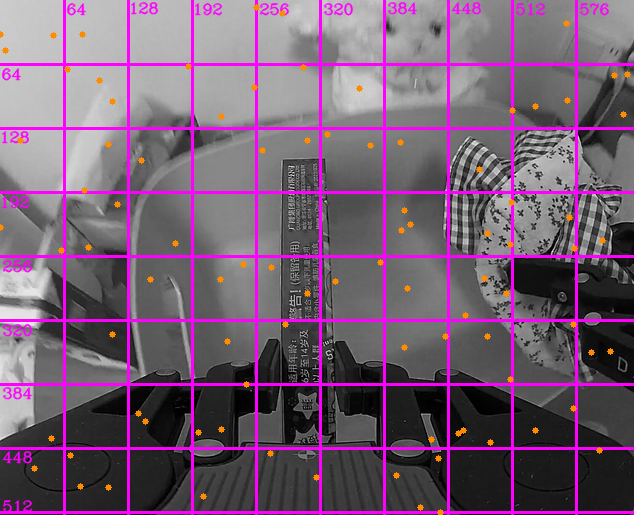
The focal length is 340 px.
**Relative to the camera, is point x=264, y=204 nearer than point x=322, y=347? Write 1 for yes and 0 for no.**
0

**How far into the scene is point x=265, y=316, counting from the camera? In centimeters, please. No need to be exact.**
27 centimetres

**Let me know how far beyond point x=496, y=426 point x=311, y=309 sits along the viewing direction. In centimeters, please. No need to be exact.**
7 centimetres

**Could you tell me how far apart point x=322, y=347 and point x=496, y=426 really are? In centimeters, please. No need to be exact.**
7 centimetres

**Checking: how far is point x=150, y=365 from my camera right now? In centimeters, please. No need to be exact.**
17 centimetres

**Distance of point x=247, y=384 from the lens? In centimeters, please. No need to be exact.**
10 centimetres

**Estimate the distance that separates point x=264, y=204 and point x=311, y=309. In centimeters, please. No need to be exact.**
15 centimetres

